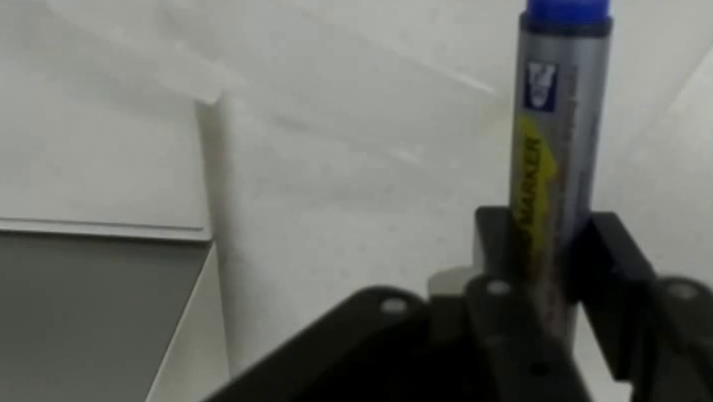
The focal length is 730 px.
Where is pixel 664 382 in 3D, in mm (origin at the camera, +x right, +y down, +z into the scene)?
(50, 29, 115)

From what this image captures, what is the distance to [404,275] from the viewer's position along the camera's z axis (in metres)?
0.33

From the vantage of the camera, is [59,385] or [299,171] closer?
[59,385]

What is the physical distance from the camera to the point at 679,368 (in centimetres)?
10.5

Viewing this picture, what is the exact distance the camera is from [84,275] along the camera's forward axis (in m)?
0.29

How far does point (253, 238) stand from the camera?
12.97 inches

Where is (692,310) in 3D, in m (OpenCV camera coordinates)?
(0.056, 0.018, 0.118)

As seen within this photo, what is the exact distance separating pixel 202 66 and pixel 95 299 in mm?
95

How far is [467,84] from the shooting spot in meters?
0.28

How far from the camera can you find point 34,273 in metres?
0.29

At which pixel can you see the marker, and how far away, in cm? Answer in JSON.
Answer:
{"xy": [561, 117], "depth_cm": 14.2}

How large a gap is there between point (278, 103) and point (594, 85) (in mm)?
171

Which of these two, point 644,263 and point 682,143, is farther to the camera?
point 682,143

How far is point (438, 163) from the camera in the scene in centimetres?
30.1

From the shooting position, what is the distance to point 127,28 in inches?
10.85

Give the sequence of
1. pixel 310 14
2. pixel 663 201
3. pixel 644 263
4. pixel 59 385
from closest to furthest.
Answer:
pixel 644 263, pixel 59 385, pixel 310 14, pixel 663 201

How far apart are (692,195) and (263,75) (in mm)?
184

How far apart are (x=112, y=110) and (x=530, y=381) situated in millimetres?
221
